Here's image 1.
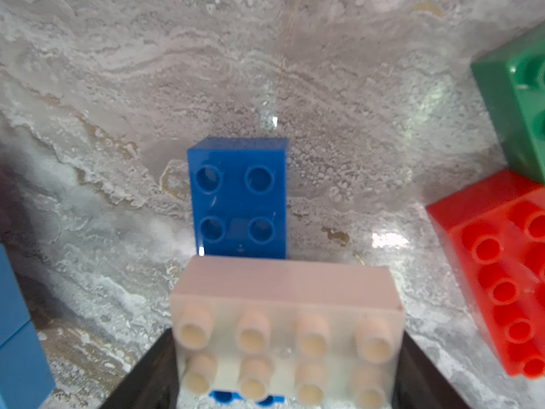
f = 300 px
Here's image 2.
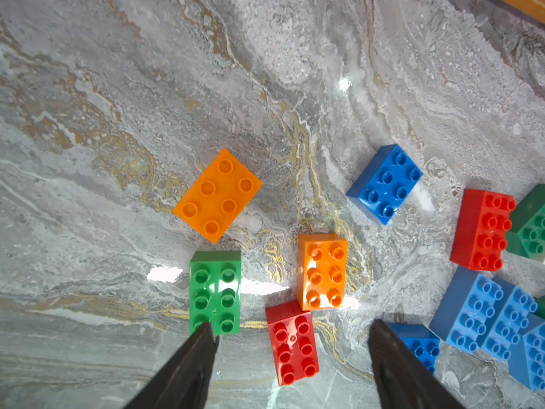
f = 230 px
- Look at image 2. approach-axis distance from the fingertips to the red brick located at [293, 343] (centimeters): 4.2
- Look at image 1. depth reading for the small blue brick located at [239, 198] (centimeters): 9.9
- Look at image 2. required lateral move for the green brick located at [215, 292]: left
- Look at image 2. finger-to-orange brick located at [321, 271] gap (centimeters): 7.1
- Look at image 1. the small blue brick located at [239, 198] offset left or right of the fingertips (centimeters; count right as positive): -1.4
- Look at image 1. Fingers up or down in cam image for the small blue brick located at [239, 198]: up
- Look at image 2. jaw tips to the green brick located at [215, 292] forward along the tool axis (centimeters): 4.5
